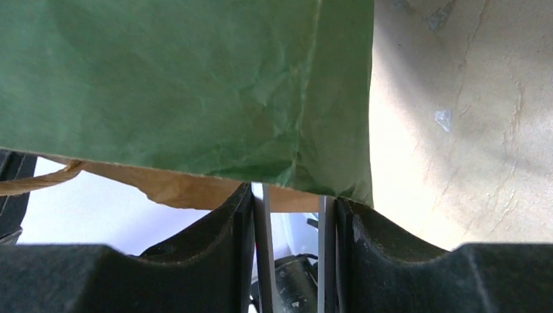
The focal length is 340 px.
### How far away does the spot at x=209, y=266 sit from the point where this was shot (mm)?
62 mm.

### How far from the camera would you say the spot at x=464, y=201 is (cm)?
24.5 cm.

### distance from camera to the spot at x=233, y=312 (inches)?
3.3 in.

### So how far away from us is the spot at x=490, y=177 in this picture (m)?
0.216 m.

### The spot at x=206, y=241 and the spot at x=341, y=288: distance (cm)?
4.7 cm.

